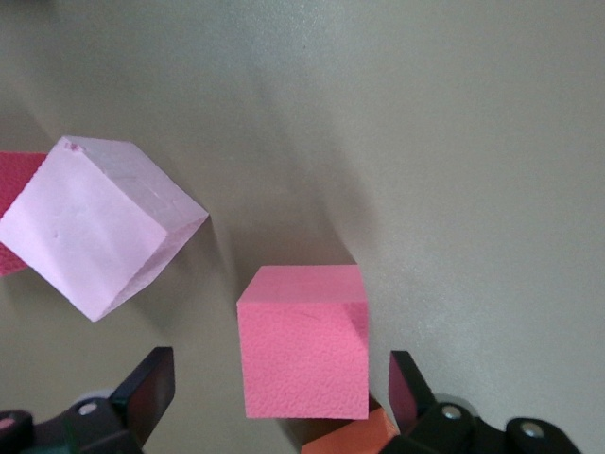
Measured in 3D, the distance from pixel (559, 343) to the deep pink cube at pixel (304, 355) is 0.166 m.
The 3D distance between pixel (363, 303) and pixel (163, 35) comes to 0.183 m.
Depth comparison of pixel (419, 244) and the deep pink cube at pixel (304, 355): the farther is pixel (419, 244).
